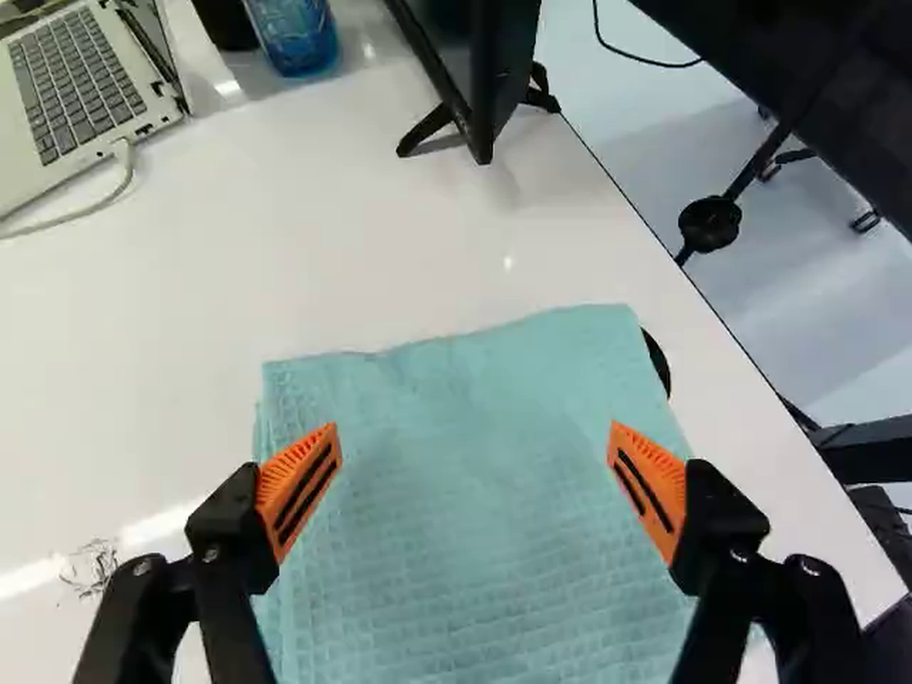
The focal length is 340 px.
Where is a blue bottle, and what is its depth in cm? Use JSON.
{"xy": [292, 33], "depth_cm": 30.3}
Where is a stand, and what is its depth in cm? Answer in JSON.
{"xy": [479, 73], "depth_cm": 18.7}
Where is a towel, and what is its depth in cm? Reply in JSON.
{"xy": [479, 499], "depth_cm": 18.9}
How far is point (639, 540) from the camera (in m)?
0.180
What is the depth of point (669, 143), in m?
1.371
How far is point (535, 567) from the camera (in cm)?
17.7
